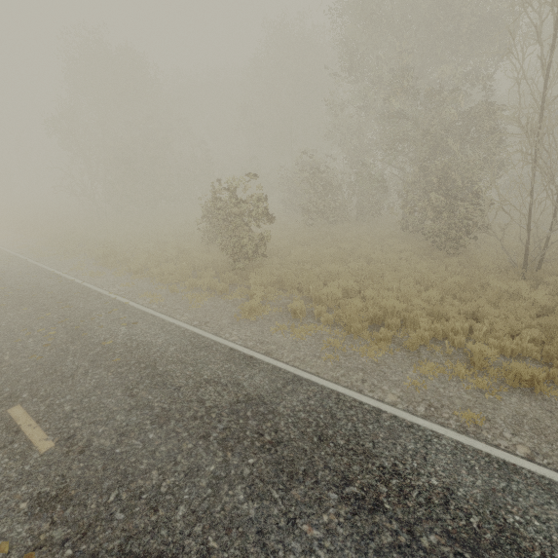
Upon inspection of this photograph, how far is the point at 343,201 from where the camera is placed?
1981cm

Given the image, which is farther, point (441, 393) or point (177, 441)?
point (441, 393)

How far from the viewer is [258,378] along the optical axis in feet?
20.4

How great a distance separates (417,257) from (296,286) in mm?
6217

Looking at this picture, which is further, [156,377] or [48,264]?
[48,264]

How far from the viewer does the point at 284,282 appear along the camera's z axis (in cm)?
1118

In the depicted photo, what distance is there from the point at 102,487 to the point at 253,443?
1.99 meters

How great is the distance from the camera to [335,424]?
5057 millimetres

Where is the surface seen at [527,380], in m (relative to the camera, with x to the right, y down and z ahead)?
(4.86, 1.97, 5.96)

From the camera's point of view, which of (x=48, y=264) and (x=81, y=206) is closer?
(x=48, y=264)

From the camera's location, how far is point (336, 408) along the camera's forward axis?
5394mm

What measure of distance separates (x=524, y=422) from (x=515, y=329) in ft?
11.2

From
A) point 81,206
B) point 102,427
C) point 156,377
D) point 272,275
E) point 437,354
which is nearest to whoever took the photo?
point 102,427

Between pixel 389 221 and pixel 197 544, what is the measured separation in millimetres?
20644

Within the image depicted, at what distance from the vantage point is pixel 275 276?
12220mm

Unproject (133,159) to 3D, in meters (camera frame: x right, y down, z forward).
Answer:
(-12.13, -10.09, 26.37)

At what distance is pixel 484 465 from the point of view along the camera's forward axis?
14.1 feet

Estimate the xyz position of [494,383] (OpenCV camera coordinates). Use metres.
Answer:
(4.27, 2.06, 6.07)

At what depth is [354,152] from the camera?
19.5m

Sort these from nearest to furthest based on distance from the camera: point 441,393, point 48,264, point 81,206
point 441,393 < point 48,264 < point 81,206

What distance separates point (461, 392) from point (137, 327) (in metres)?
7.61

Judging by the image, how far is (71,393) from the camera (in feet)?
19.4

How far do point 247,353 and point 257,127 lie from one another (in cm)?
2742
